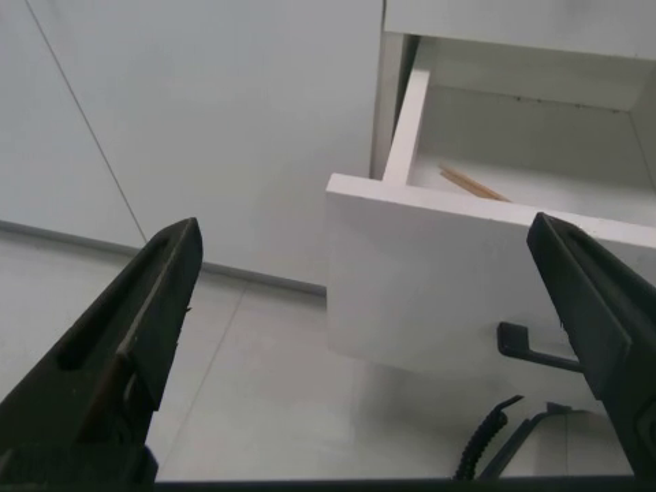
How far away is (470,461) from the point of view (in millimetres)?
582

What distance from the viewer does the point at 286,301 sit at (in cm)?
76.3

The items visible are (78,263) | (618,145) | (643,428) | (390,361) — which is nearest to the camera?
(643,428)

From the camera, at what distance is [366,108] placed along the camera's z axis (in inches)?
16.97

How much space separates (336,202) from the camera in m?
0.27

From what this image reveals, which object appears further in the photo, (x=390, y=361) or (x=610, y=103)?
(x=610, y=103)

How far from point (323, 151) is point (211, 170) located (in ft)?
0.50

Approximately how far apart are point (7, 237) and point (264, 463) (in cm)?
67.8

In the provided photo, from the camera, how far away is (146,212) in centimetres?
64.5

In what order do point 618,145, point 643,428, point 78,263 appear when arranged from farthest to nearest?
point 78,263 > point 618,145 > point 643,428

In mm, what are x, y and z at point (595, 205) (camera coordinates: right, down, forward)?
(299, -45, 487)

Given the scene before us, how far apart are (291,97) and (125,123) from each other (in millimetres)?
222

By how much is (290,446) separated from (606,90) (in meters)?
0.65

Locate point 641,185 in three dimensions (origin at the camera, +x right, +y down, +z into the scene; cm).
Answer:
(36.8, -7.1, 50.8)

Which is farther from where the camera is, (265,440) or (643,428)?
(265,440)

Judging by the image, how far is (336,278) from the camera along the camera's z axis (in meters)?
0.32

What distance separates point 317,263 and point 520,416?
1.214ft

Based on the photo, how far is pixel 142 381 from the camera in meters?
0.09

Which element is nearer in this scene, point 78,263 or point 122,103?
point 122,103

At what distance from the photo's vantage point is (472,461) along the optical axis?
0.58 metres

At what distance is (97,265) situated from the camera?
0.81 meters

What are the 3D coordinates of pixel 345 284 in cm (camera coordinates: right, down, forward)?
(1.2, 2.9, 32.3)

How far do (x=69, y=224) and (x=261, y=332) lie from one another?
0.36 metres
